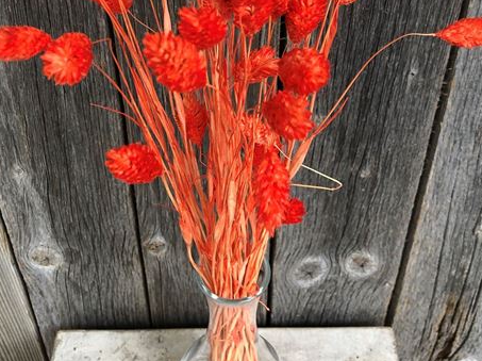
Q: how long is the thing, the vase rim
I need it in cm.
A: Probably 4.4 cm.
Q: The orange dried flower at (270, 187) — how long is it in cm?
A: 4.9 cm or so.
Q: Tell me the distance between the camera and the orange dried flower at (270, 187). I need it in cm.
A: The depth is 54.4 cm.
Q: Hey, how wide's the orange dried flower at (270, 187) in cm?
A: 1.9 cm
